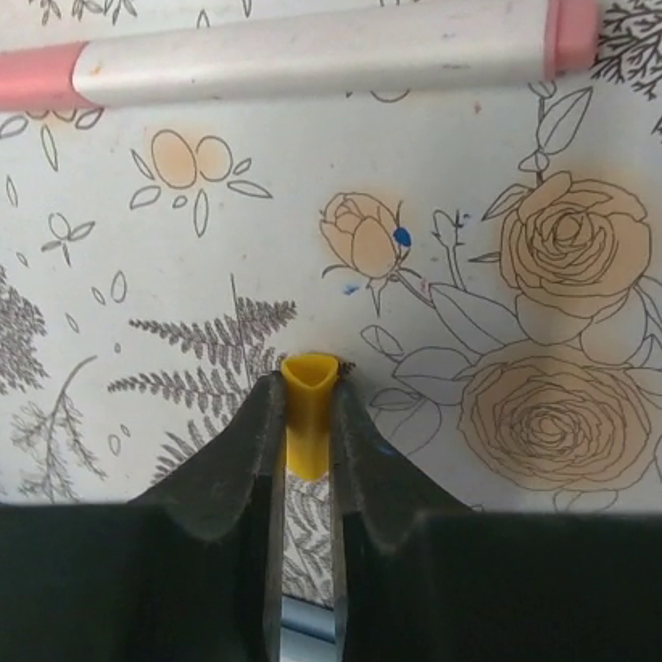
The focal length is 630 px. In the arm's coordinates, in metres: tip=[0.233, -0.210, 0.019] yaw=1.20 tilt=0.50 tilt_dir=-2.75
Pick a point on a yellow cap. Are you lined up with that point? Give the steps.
Yellow cap: pixel (311, 374)
Going straight down, the gripper lands at: (308, 393)
Error right in the picture ≈ 0.000 m
Error up in the picture ≈ 0.004 m
Picture right, in the arm's axes = (cos(yaw), sin(yaw)) = (cos(1.20), sin(1.20)) = (0.362, 0.932)
Picture up, in the arm's axes = (-sin(yaw), cos(yaw)) = (-0.932, 0.362)
Move = error right · picture right + error up · picture up = 0.000 · (0.362, 0.932) + 0.004 · (-0.932, 0.362) = (-0.004, 0.001) m
New position = tip + move = (0.233, -0.210) + (-0.004, 0.001) = (0.229, -0.209) m
Distance to move = √((-0.004)² + 0.001²) = 0.004 m
Lined up (within 0.02 m)? 0.004 < 0.02, so yes
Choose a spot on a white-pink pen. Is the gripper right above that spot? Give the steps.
White-pink pen: pixel (508, 37)
Going straight down, the gripper lands at: (308, 393)
Error right in the picture ≈ 0.036 m
Error up in the picture ≈ 0.079 m
Picture right, in the arm's axes = (cos(yaw), sin(yaw)) = (cos(1.20), sin(1.20)) = (0.362, 0.932)
Picture up, in the arm's axes = (-sin(yaw), cos(yaw)) = (-0.932, 0.362)
Move = error right · picture right + error up · picture up = 0.036 · (0.362, 0.932) + 0.079 · (-0.932, 0.362) = (-0.061, 0.062) m
New position = tip + move = (0.233, -0.210) + (-0.061, 0.062) = (0.172, -0.148) m
Distance to move = √((-0.061)² + 0.062²) = 0.087 m
Lined up (within 0.02 m)? 0.087 ≥ 0.02, so no
